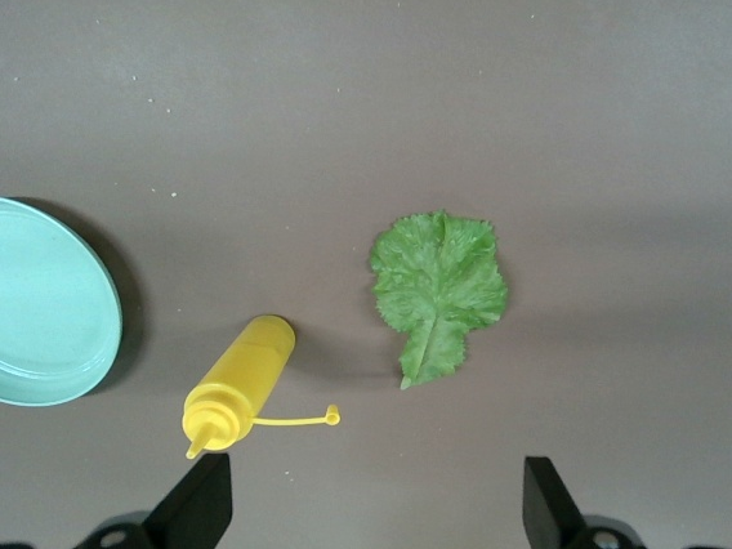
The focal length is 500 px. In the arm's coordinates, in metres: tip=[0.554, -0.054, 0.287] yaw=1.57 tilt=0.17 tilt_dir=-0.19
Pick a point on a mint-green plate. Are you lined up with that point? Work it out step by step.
Mint-green plate: pixel (61, 322)
Going straight down, the gripper lands at: (410, 263)
Offset right in the picture ≈ -0.328 m
Offset up in the picture ≈ -0.057 m
Picture right, in the arm's axes = (cos(yaw), sin(yaw)) = (cos(1.57), sin(1.57)) = (0.001, 1.000)
Picture up, in the arm's axes = (-sin(yaw), cos(yaw)) = (-1.000, 0.001)
Move = offset right × picture right + offset up × picture up = -0.328 × (0.001, 1.000) + (-0.057) × (-1.000, 0.001) = (0.057, -0.328) m
Goal = tip + move = (0.554, -0.054) + (0.057, -0.328) = (0.611, -0.382) m
Length of the move = √(0.057² + (-0.328)²) = 0.333 m
Lined up (within 0.02 m)? 0.333 ≥ 0.02, so no
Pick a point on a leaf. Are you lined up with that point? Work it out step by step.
Leaf: pixel (440, 289)
Going straight down, the gripper lands at: (410, 263)
Offset right in the picture ≈ 0.026 m
Offset up in the picture ≈ -0.023 m
Picture right, in the arm's axes = (cos(yaw), sin(yaw)) = (cos(1.57), sin(1.57)) = (0.001, 1.000)
Picture up, in the arm's axes = (-sin(yaw), cos(yaw)) = (-1.000, 0.001)
Move = offset right × picture right + offset up × picture up = 0.026 × (0.001, 1.000) + (-0.023) × (-1.000, 0.001) = (0.023, 0.026) m
Goal = tip + move = (0.554, -0.054) + (0.023, 0.026) = (0.577, -0.028) m
Length of the move = √(0.023² + 0.026²) = 0.035 m
Lined up (within 0.02 m)? 0.035 ≥ 0.02, so no
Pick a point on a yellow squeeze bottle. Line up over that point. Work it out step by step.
Yellow squeeze bottle: pixel (222, 406)
Going straight down, the gripper lands at: (410, 263)
Offset right in the picture ≈ -0.119 m
Offset up in the picture ≈ -0.063 m
Picture right, in the arm's axes = (cos(yaw), sin(yaw)) = (cos(1.57), sin(1.57)) = (0.001, 1.000)
Picture up, in the arm's axes = (-sin(yaw), cos(yaw)) = (-1.000, 0.001)
Move = offset right × picture right + offset up × picture up = -0.119 × (0.001, 1.000) + (-0.063) × (-1.000, 0.001) = (0.063, -0.119) m
Goal = tip + move = (0.554, -0.054) + (0.063, -0.119) = (0.617, -0.173) m
Length of the move = √(0.063² + (-0.119)²) = 0.135 m
Lined up before the move (within 0.02 m)? 0.135 ≥ 0.02, so no
